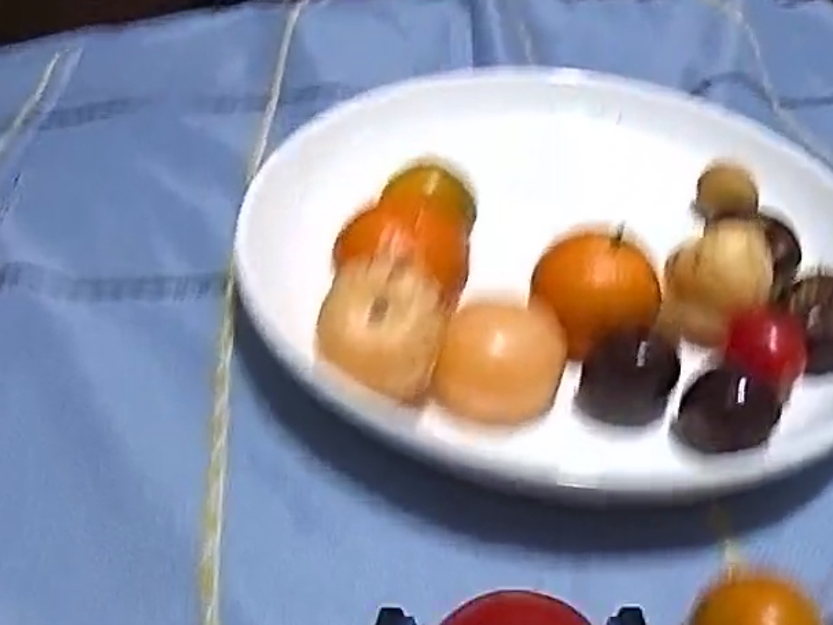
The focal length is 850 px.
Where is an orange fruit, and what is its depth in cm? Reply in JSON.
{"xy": [599, 282], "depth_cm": 27.8}
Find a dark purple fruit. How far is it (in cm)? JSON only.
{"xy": [629, 375], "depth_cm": 26.2}
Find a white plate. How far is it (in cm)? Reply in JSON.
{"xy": [560, 153], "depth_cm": 38.7}
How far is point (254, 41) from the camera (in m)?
0.473
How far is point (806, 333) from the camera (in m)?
0.285
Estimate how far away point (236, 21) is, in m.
0.490
